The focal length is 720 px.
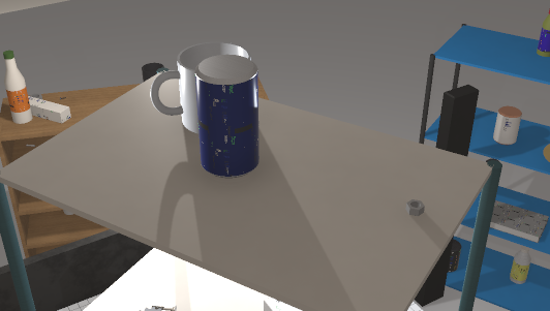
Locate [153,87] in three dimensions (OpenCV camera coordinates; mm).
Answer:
(-143, -81, 846)

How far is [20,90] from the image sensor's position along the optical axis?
2194 millimetres

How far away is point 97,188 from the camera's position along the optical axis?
2.538ft

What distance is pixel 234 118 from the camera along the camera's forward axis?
2.446ft

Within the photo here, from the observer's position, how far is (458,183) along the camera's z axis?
0.782 metres

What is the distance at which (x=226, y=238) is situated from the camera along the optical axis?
70.3 centimetres

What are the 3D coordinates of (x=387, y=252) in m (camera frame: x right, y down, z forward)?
(0.107, 0.093, 0.685)

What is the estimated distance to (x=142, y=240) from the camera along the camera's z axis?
2.322 ft

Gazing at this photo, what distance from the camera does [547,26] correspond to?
7.237 ft

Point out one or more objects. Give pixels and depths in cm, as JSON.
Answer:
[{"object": "can", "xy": [227, 115], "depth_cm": 74.2}]

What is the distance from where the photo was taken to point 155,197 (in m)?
0.759
